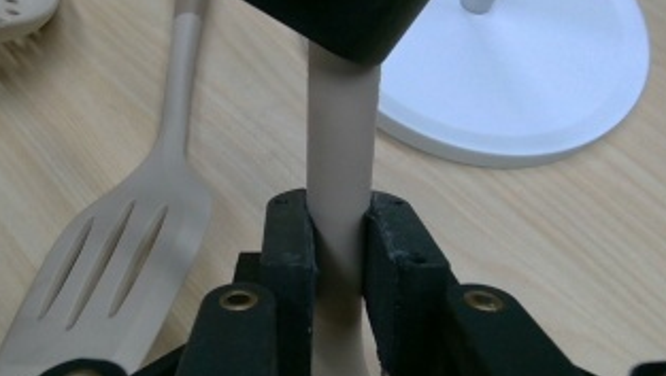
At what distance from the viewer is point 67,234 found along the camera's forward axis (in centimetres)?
18.6

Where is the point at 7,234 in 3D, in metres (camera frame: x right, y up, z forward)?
(-0.143, -0.021, 0.190)

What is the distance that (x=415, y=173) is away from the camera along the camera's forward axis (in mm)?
239

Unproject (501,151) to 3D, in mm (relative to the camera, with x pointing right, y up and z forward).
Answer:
(83, 18, 239)

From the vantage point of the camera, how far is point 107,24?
245 mm

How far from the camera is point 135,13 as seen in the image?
25.1cm

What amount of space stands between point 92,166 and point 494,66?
0.216 metres

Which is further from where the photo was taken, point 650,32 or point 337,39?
point 650,32

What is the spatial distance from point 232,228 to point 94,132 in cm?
8.4

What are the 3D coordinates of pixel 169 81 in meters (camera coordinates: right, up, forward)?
(-0.082, 0.053, 0.227)

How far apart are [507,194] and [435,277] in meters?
0.182

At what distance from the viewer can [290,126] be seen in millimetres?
237

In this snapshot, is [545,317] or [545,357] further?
[545,317]

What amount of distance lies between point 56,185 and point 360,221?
0.565 feet

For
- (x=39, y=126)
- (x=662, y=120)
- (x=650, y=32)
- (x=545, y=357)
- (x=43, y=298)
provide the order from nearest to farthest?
(x=545, y=357) → (x=43, y=298) → (x=39, y=126) → (x=662, y=120) → (x=650, y=32)

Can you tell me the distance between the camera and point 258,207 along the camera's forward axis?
21.6cm

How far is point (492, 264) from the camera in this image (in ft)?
0.738

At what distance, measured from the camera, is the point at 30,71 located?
0.738 ft

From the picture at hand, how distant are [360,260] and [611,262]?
0.192m

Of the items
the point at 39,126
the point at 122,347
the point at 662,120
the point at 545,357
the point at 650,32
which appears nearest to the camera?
the point at 545,357

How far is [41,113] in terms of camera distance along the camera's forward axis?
8.53 inches

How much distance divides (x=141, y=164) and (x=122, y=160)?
17mm
